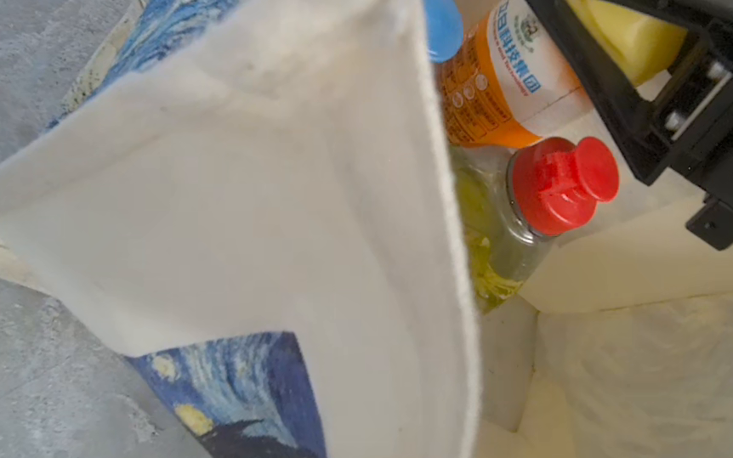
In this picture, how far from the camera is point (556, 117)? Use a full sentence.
The range from the camera to point (556, 117) is 210 millimeters.
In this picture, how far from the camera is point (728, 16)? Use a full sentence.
The range from the camera to point (728, 16) is 142 millimeters.
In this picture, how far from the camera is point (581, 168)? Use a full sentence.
The range from the camera to point (581, 168) is 177 millimeters.
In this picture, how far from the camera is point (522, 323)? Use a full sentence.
The range from the camera to point (522, 323) is 414 millimeters.
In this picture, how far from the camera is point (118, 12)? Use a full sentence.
The range from the camera to point (118, 12) is 324 millimeters.
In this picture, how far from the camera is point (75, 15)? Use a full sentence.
The range from the camera to point (75, 15) is 313 millimeters.
